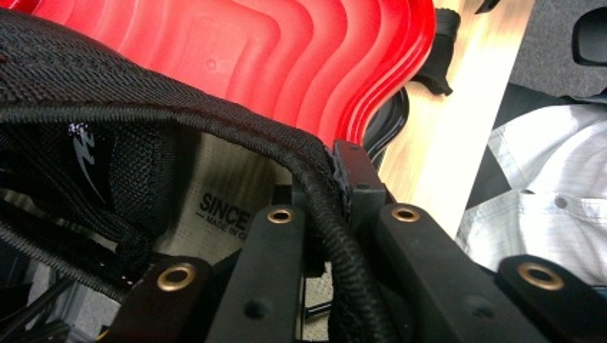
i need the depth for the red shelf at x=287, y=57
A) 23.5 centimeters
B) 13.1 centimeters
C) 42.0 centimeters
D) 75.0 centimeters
A

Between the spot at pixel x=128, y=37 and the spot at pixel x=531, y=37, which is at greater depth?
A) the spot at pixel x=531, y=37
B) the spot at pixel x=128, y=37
A

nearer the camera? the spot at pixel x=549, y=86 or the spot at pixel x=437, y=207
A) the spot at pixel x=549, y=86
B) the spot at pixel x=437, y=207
B

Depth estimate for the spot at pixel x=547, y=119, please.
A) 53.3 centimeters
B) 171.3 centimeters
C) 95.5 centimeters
A

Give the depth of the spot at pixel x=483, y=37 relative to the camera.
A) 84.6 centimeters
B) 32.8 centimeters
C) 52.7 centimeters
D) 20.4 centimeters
C

